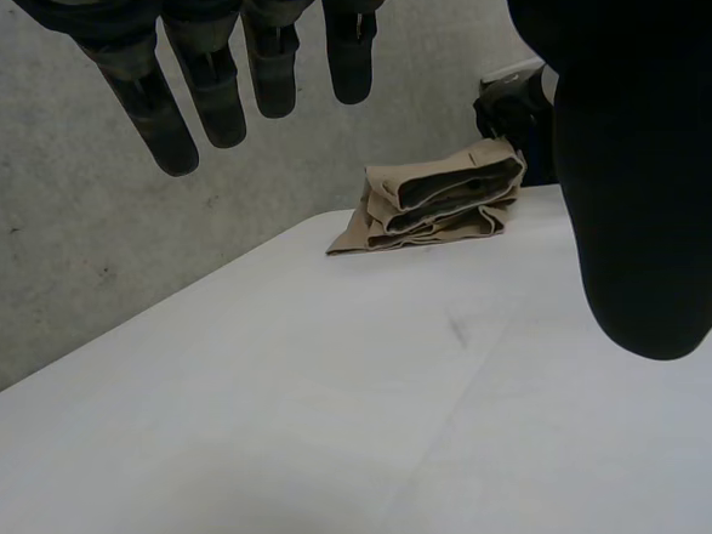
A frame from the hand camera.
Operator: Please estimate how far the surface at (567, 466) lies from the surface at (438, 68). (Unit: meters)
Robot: Approximately 1.375 m.
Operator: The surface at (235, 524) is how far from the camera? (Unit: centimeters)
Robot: I'd estimate 26.4 cm.
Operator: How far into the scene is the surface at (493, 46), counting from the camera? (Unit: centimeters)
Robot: I'd say 174.2 cm.
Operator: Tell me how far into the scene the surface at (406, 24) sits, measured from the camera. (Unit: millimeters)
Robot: It's 1284 mm away.
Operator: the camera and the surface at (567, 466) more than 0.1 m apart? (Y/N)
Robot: Y
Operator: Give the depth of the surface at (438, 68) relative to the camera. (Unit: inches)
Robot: It's roughly 55.8 in from the lens.
